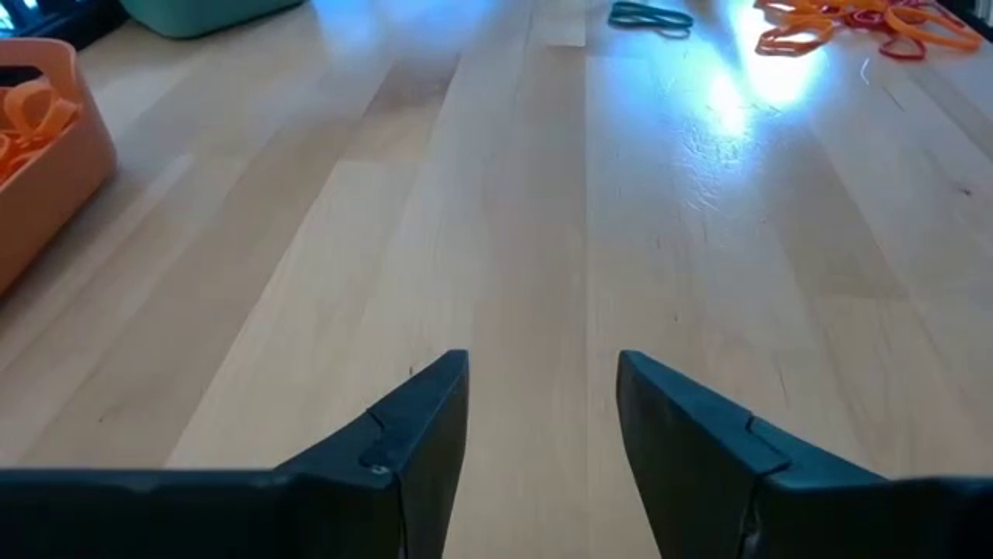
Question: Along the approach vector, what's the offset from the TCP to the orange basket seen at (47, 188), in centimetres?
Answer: 12.1

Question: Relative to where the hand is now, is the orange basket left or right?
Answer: left

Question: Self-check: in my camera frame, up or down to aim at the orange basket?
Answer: up

